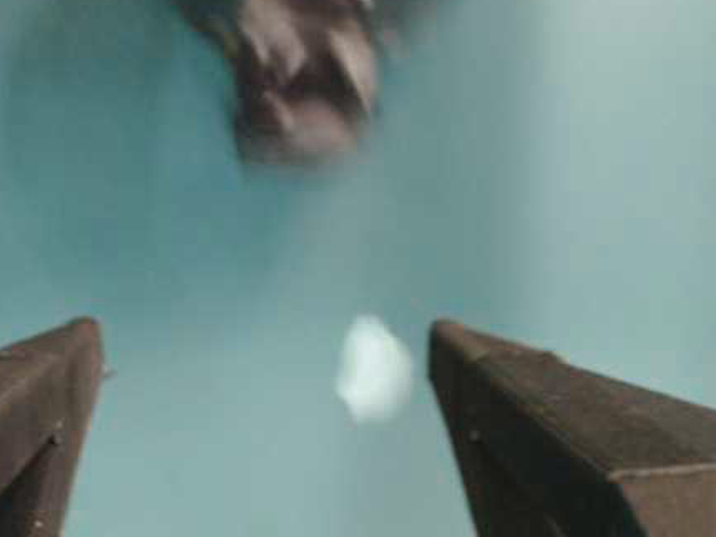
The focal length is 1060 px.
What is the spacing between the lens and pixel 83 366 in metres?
0.15

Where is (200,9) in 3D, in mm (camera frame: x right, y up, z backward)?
(-33, 55, -224)

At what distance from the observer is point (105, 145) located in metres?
0.22

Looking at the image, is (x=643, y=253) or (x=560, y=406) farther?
(x=643, y=253)

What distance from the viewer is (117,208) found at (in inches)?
8.68

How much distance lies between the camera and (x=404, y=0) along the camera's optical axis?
0.23m

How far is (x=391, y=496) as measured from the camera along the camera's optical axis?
0.23 m

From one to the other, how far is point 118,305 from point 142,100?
44 mm

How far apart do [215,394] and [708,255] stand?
111mm

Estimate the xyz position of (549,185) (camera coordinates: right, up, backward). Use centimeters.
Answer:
(4.1, 1.8, -23.1)

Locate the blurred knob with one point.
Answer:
(304, 49)

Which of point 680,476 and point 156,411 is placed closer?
point 680,476

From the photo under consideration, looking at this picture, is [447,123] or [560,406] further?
[447,123]

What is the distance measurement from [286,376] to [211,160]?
48 millimetres

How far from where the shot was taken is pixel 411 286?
227 mm

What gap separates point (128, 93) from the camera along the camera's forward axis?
22.2 cm

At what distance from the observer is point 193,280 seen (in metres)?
0.22
